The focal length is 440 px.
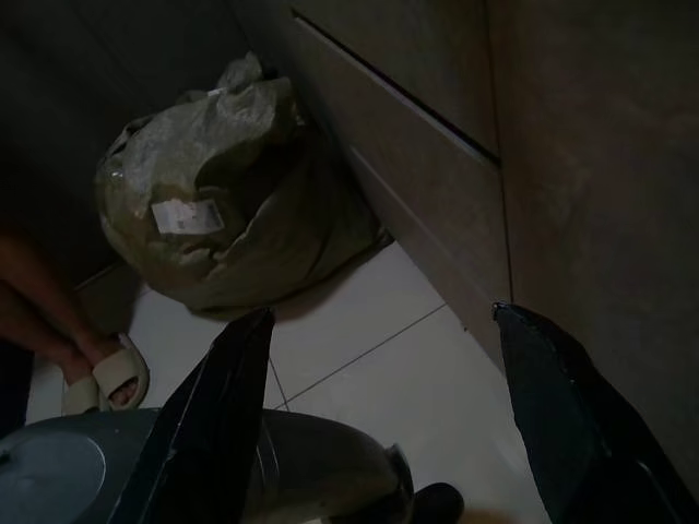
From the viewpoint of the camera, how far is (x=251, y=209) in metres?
0.810

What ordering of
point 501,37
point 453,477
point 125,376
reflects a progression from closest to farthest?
1. point 501,37
2. point 453,477
3. point 125,376

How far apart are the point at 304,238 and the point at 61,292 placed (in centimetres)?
61.7

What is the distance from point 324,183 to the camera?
877mm

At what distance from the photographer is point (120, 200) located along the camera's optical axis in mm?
830

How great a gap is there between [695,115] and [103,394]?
118.5cm

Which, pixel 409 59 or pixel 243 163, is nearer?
pixel 409 59

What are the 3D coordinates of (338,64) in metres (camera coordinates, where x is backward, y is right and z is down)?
(-0.583, -0.013, -0.247)

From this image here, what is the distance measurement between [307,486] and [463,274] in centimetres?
36.5

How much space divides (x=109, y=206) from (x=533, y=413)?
0.924 metres

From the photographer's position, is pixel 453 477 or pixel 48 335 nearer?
pixel 453 477

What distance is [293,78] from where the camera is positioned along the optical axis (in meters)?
0.886

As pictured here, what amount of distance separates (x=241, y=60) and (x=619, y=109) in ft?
2.682

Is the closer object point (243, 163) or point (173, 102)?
point (243, 163)

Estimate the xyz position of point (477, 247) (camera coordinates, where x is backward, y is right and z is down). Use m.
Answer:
(-0.477, 0.140, -0.006)

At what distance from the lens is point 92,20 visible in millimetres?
923

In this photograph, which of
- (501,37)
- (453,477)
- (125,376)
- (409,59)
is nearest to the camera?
(501,37)

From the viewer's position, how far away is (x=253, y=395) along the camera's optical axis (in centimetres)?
9.2

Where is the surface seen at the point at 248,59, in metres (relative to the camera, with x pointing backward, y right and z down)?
(-0.869, -0.196, -0.379)

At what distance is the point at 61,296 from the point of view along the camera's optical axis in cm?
103.1

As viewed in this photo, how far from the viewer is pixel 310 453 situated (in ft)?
1.080

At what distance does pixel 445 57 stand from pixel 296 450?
1.006 feet

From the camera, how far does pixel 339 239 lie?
36.24 inches
